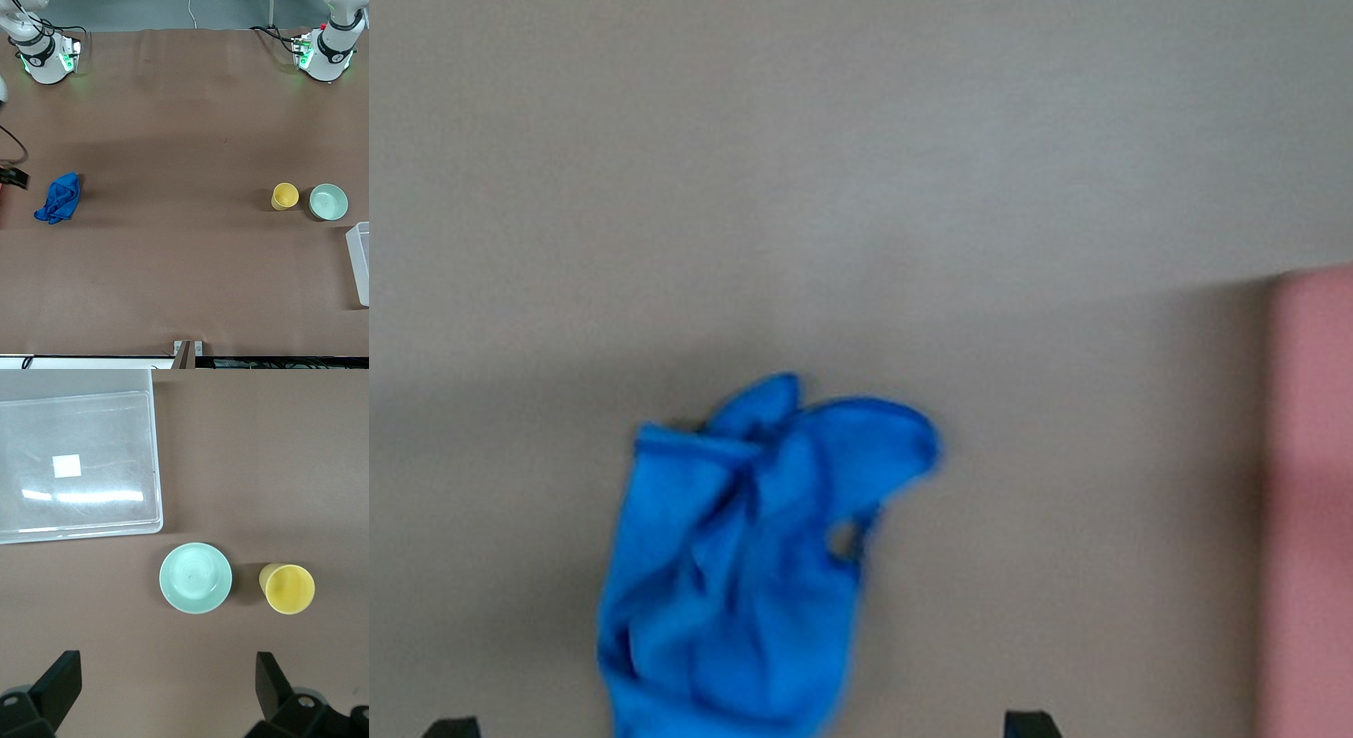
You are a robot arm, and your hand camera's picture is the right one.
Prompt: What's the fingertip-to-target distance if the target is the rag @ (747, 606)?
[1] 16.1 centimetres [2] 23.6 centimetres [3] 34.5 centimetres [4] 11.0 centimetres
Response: [1] 16.1 centimetres

